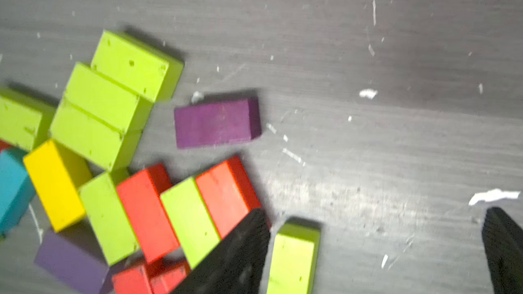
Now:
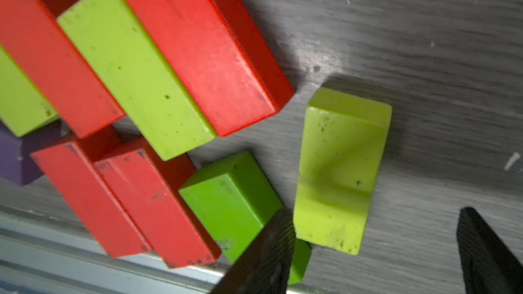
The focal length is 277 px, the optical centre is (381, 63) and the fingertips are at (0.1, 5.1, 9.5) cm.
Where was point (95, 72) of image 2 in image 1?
[171, 222]
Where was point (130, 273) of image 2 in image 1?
out of view
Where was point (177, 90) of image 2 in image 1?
[212, 229]
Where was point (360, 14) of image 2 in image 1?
[304, 185]
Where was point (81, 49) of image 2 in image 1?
[168, 210]
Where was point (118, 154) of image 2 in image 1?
[167, 272]
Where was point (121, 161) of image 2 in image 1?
[168, 277]
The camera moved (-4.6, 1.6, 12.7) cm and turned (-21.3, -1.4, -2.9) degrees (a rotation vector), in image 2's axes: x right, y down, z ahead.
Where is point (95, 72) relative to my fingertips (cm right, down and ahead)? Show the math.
In image 1: (171, 222)
Lens distortion: small
With the camera's turn undone = (171, 222) rotated by (21.3, 1.4, 2.9) degrees = (201, 94)
Shift in x = 201 - 95 = 106 px
Pixels from centre = 201 - 381 = -180 px
Depth = (focal length × move right - pixels from centre × move ahead) / shift = (277 × (-4.6) - (-180) × 12.7) / 106 = (-1274.2 - (-2286)) / 106 = 1011.8 / 106 = 9.5 cm
Right of the camera = (x - centre x) × depth / focal length = (95 - 381) × 9.5 / 277 = -9.8 cm
Down from the camera = (y - centre y) × depth / focal length = (72 - 63) × 9.5 / 277 = 0.3 cm
From the fingertips = (right, down, depth) - fingertips = (-9.8, 0.3, 9.5) - (0.1, 5.1, 9.5) = (-9.9, -4.8, 0.0) cm
Would closing now pinch that exact spot? no
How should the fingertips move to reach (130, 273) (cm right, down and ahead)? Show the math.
In image 1: out of view, so can't triangulate
Depth by eye ≈ 16.5 cm
Right of the camera ≈ -15.0 cm
Down from the camera ≈ 11.7 cm
From the fingertips = (right, down, depth) - fingertips = (-15.0, 11.7, 16.5) - (0.1, 5.1, 9.5) = (-15.1, 6.6, 7.0) cm
Would closing now pinch that exact spot? no
